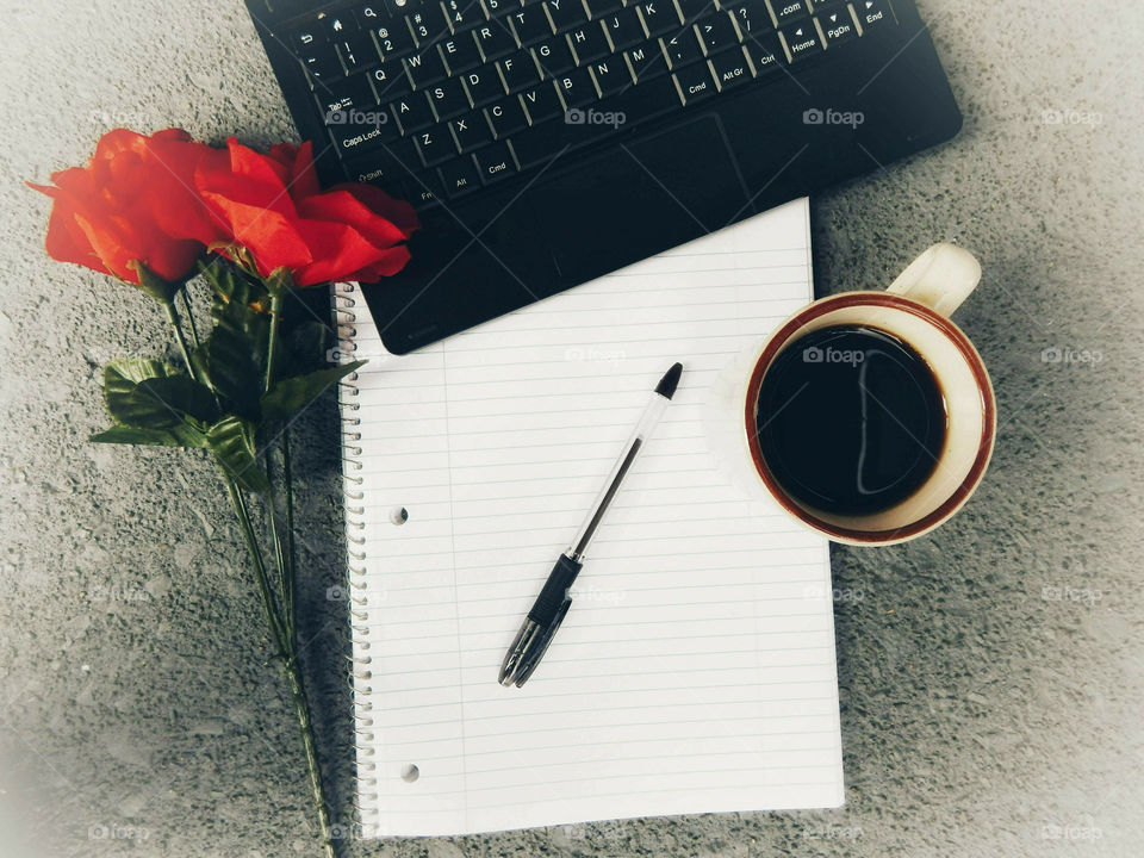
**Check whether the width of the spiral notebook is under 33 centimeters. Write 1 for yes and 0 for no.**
1

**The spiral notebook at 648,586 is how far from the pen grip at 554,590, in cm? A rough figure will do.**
They're about 4 centimeters apart.

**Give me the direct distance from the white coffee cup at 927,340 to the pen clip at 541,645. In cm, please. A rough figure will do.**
Straight line: 19 centimeters.

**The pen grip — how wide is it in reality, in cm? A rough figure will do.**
1 centimeter wide.

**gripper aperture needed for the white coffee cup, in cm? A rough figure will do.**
I'd estimate 9 centimeters.

